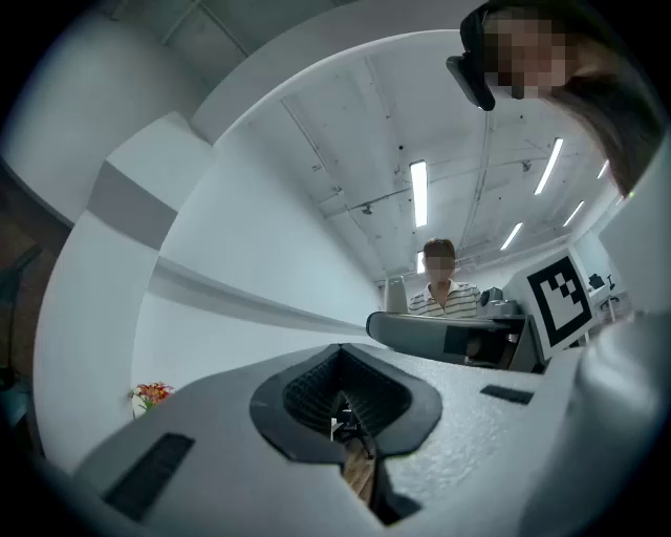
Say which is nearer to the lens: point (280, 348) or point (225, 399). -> Point (225, 399).
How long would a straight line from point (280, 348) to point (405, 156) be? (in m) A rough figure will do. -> 2.8 m.
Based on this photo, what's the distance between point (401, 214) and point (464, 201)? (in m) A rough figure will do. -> 1.4 m.
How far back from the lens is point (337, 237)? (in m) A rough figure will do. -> 2.9 m.
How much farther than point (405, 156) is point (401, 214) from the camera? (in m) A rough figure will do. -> 1.0 m.
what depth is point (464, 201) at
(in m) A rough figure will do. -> 2.6 m.
